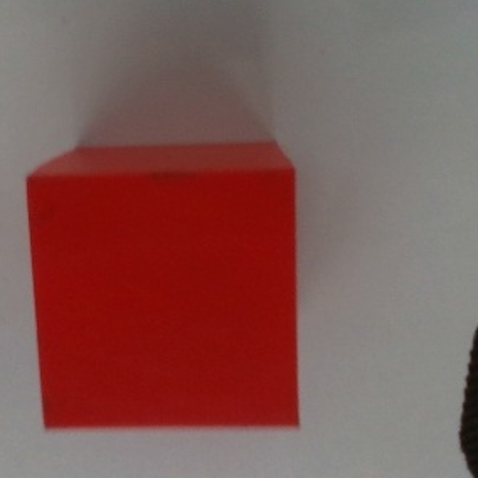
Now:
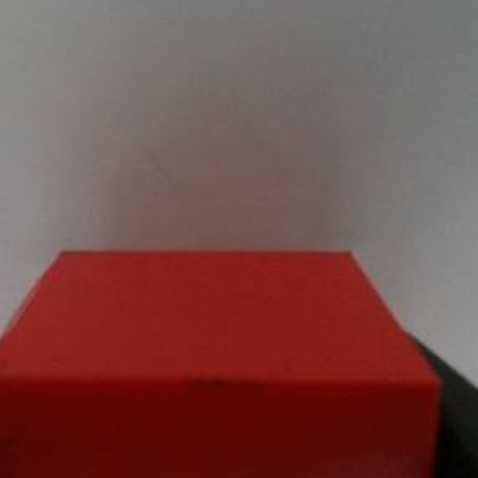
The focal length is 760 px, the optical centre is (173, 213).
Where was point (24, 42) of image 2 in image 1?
out of view
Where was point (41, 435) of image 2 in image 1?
moved
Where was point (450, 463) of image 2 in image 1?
on the gripper
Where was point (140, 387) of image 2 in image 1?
moved
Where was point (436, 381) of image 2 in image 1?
on the gripper
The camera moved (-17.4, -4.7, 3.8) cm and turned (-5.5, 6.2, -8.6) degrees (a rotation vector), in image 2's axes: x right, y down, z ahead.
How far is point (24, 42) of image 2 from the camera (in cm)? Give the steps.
Match in image 1: out of view, so can't triangulate
Estimated depth ≈ 12.5 cm
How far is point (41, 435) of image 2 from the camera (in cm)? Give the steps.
Match in image 1: it moved, so can't triangulate
Estimated depth ≈ 9.0 cm
